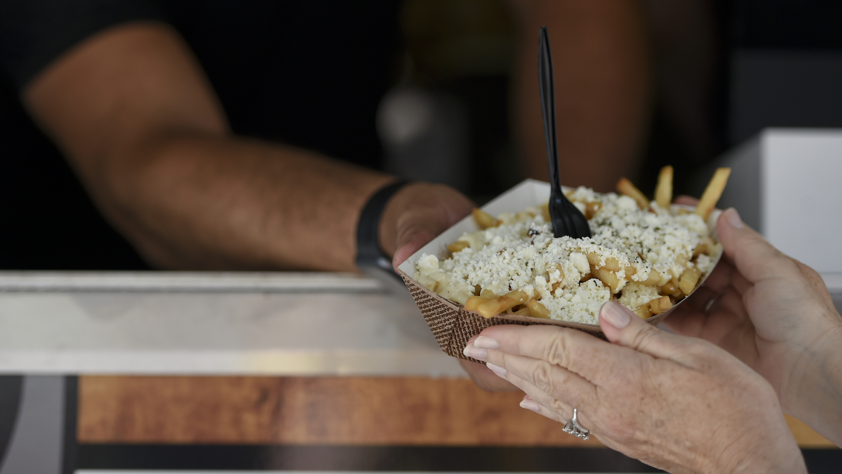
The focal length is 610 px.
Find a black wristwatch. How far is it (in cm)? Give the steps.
Position in the image: (373, 228)
Endpoints: (367, 266), (386, 185)
Apparent size = √((386 − 367)² + (266 − 185)²) = 83 px
Actual size ≈ 5.9 cm
Depth = focal length × actual size / apparent size = 610 × 5.9 / 83 = 43.4 cm
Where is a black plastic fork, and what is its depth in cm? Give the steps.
Position in the image: (558, 200)
Endpoints: (541, 26), (570, 235)
Apparent size = √((570 − 541)² + (235 − 26)²) = 211 px
Actual size ≈ 11.1 cm
Depth = focal length × actual size / apparent size = 610 × 11.1 / 211 = 32.1 cm
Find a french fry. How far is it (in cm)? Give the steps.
Position in the image: (712, 192)
Endpoints: (701, 215), (726, 168)
Apparent size = √((726 − 701)² + (215 − 168)²) = 53 px
Actual size ≈ 3.1 cm
Depth = focal length × actual size / apparent size = 610 × 3.1 / 53 = 35.7 cm
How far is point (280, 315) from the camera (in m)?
0.40
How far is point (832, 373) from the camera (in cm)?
30.3
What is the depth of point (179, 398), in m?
0.39
